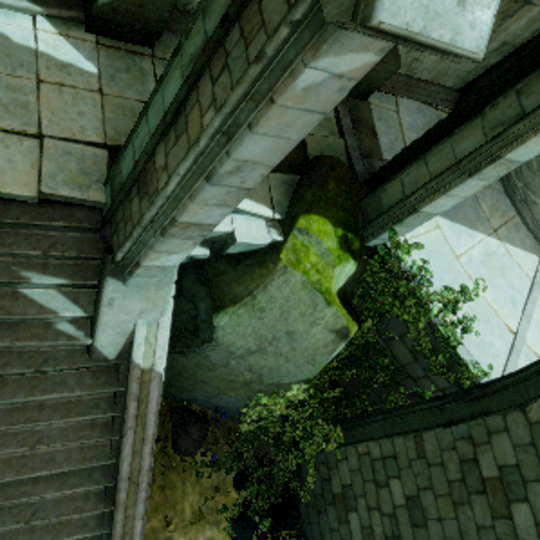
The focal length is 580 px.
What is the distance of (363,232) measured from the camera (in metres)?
9.17

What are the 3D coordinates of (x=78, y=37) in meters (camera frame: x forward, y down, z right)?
(8.01, -3.16, -2.59)

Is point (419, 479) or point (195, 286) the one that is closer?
point (419, 479)

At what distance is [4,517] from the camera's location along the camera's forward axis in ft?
26.2

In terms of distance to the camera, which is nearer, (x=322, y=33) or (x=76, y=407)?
(x=322, y=33)

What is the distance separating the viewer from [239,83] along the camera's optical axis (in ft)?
14.3

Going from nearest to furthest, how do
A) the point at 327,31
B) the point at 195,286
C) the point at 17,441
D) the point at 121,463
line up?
the point at 327,31, the point at 17,441, the point at 121,463, the point at 195,286

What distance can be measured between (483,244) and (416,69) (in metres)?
3.62

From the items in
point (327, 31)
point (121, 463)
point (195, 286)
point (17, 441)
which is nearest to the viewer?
point (327, 31)

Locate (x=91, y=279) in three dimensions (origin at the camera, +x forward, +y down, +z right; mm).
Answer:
(7630, 127, -2325)

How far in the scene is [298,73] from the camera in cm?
405

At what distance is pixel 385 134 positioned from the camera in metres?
10.7

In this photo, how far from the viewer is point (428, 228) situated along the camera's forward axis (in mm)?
10306

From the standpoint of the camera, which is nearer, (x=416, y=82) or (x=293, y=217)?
(x=293, y=217)

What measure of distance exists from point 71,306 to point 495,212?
326 inches

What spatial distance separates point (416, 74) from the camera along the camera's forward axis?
11.3 metres

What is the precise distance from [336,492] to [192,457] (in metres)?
2.59

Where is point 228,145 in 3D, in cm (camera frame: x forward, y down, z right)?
(488, -104, -34)

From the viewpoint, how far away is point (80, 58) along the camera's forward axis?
7893 millimetres

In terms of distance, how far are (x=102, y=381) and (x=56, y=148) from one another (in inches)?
126

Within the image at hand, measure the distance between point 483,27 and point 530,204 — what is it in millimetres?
9446

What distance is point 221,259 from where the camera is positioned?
9001mm

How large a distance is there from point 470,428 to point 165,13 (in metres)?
6.85
